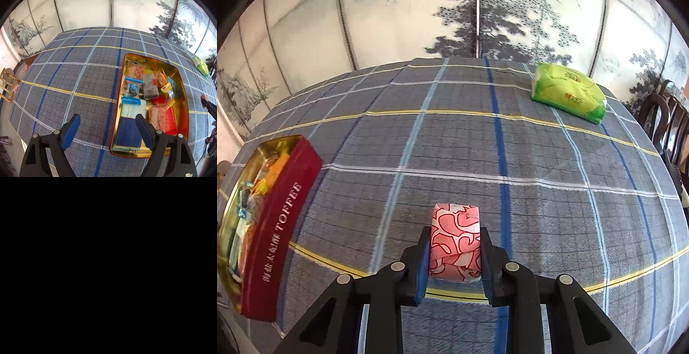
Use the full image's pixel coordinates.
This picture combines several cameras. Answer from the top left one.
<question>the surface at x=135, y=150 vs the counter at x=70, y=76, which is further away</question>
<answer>Farther: the counter at x=70, y=76</answer>
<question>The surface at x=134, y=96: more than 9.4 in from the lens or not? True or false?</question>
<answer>false</answer>
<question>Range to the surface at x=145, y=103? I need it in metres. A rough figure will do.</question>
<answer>I'd estimate 0.17 m.</answer>
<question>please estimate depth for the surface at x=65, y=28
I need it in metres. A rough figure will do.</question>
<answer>The camera is 0.57 m from the surface at x=65, y=28.</answer>
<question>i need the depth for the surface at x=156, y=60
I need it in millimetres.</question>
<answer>197 mm or so.</answer>
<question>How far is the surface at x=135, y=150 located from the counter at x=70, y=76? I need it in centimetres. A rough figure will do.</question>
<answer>Just about 26 cm.</answer>
